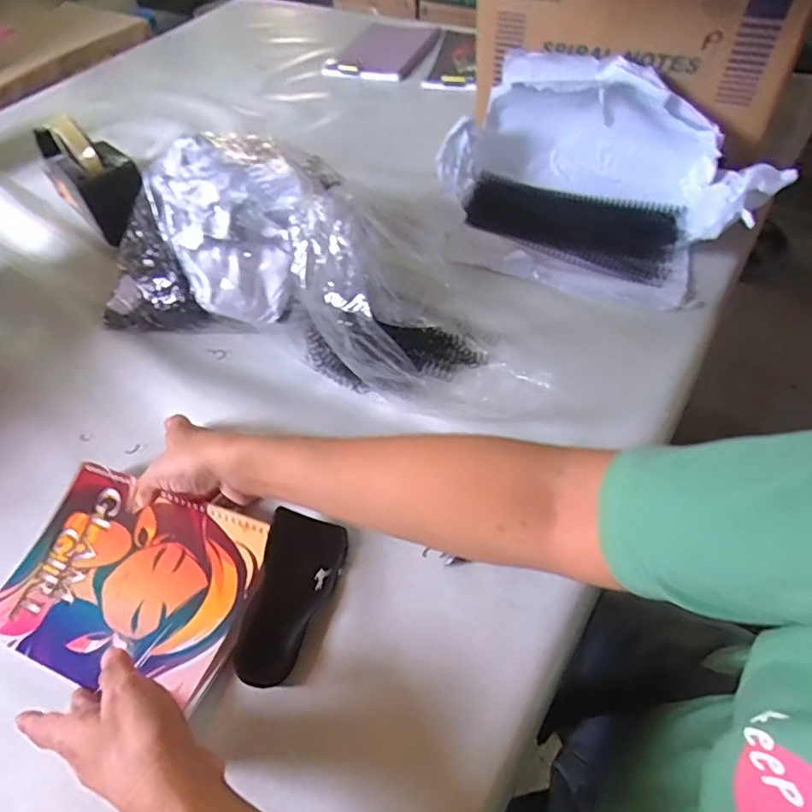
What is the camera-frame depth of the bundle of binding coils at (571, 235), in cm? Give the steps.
Edge pixels: (463, 207), (677, 249)
True size across the line of sight ≈ 25.6 cm
Size in the image = √((677 − 463)² + (249 − 207)²) = 218 px
Focal length ≈ 540 px
Depth = focal length × true size / size in the image = 540 × 25.6 / 218 = 63.4 cm
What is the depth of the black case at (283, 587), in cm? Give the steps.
Edge pixels: (313, 518), (262, 688)
True size across the line of sight ≈ 12.9 cm
Size in the image = √((313 − 262)² + (688 − 518)²) = 177 px
Depth = focal length × true size / size in the image = 540 × 12.9 / 177 = 39.4 cm
